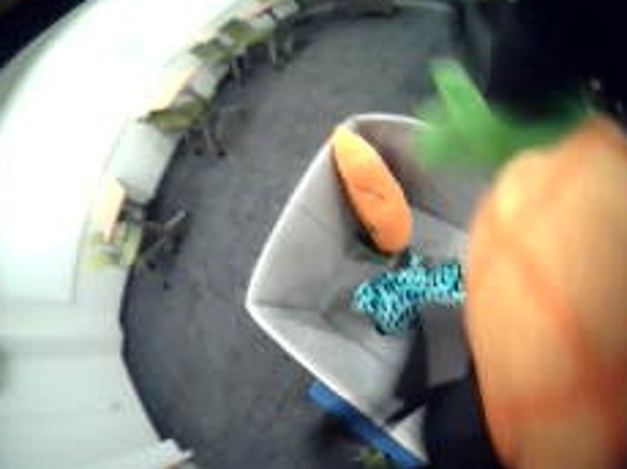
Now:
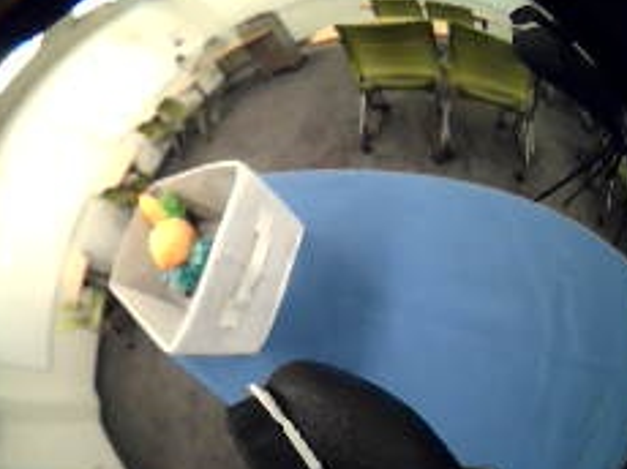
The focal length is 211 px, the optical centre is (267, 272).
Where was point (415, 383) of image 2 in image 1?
out of view
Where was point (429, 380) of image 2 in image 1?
out of view
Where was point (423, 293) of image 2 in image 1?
out of view
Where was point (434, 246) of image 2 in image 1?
out of view
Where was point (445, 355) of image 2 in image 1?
out of view
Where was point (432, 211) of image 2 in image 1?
out of view
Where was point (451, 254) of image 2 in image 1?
out of view
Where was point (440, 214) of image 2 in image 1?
out of view
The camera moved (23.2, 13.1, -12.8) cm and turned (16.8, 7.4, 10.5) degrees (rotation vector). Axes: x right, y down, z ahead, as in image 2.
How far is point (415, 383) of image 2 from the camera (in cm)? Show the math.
Match in image 1: out of view, so can't triangulate
Depth by eye ≈ 21.3 cm
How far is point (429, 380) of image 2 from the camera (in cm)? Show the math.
Match in image 1: out of view, so can't triangulate
Depth by eye ≈ 20.5 cm
